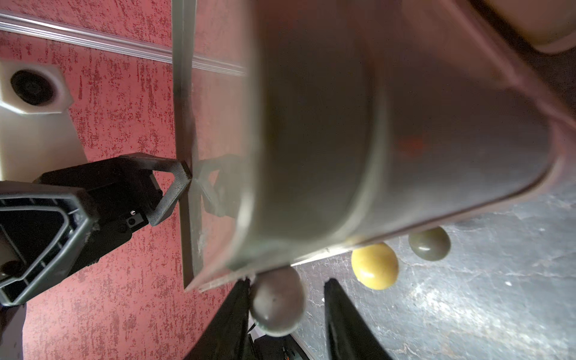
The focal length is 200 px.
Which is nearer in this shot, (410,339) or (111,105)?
(410,339)

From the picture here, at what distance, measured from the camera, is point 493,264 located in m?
0.16

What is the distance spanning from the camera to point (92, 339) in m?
0.56

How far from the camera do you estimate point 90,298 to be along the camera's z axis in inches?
22.01

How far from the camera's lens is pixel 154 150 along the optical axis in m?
0.65

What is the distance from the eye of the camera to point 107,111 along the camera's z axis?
23.54 inches

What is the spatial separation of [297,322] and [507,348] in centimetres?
19.5

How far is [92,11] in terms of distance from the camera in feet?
1.70

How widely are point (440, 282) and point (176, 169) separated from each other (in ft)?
0.88

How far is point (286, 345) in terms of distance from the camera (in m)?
0.46

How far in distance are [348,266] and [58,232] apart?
304 mm

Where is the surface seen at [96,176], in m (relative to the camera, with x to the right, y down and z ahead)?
(-0.151, 0.000, 0.162)

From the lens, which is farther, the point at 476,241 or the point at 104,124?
the point at 104,124

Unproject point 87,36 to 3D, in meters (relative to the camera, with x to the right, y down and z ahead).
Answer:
(-0.558, -0.368, 0.570)

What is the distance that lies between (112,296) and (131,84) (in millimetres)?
594

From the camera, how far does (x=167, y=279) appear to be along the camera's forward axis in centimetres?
64.8

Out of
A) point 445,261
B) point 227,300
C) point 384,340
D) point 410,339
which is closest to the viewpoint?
point 227,300

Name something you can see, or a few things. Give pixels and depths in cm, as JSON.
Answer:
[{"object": "grey-green knob", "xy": [277, 300], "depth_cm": 8.5}]
